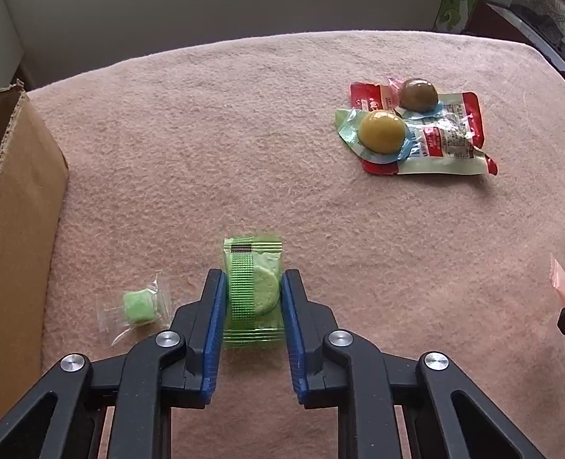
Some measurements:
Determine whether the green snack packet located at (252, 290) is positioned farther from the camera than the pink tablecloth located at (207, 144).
No.
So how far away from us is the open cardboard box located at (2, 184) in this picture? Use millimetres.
83 mm, roughly.
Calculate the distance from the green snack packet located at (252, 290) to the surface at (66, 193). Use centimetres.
The distance is about 12.3 cm.
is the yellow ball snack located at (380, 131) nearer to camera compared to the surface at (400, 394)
No.
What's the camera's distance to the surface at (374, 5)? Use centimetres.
The camera is 64.6 cm from the surface at (374, 5).
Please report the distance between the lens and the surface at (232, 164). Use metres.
0.167 m from the camera.
